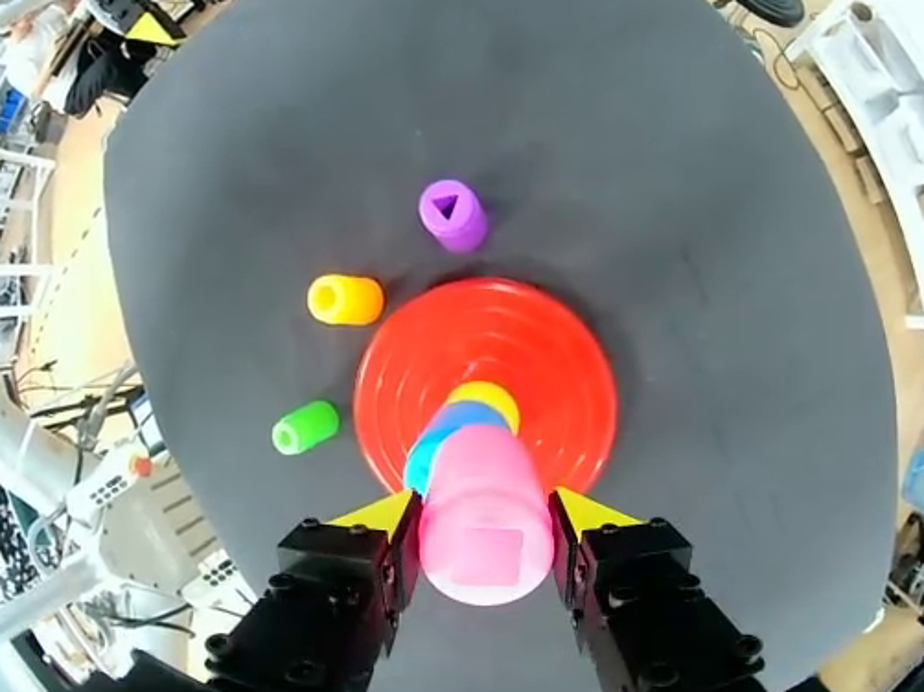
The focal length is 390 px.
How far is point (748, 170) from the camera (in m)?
0.221
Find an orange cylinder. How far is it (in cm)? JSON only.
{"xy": [345, 299], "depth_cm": 20.5}
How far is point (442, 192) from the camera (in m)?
0.194
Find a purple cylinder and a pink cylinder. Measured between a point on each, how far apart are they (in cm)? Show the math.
Purple cylinder: pixel (450, 216), depth ≈ 20.7 cm
Pink cylinder: pixel (485, 523), depth ≈ 7.9 cm
Offset across the image ≈ 11.7 cm
Depth offset = 20.7 − 7.9 = 12.8 cm
Total distance = √(offset across the image² + depth offset²) = √(11.7² + 12.8²) = 17.3 cm
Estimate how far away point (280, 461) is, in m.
0.273
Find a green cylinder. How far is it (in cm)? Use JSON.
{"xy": [306, 426], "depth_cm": 22.7}
